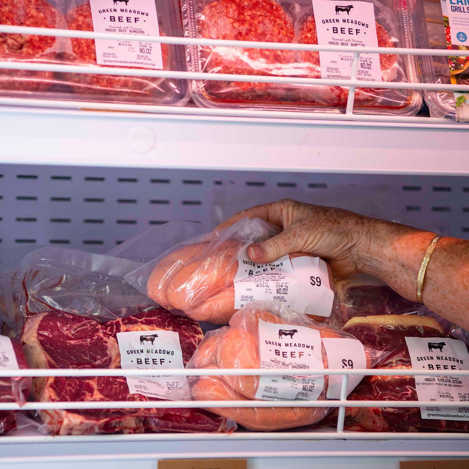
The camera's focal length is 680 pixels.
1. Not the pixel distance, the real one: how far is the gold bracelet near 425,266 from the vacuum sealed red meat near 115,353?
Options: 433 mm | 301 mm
301 mm
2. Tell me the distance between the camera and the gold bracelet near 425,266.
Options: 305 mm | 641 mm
641 mm
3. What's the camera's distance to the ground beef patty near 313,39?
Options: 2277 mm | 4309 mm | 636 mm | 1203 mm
636 mm
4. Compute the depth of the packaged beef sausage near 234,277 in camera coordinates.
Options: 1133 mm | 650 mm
650 mm
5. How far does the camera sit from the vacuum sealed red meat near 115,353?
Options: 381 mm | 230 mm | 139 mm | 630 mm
630 mm
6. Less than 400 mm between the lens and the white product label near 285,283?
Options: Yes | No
No
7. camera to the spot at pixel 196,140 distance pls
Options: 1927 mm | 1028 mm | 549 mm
549 mm
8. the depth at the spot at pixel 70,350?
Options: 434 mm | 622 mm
622 mm
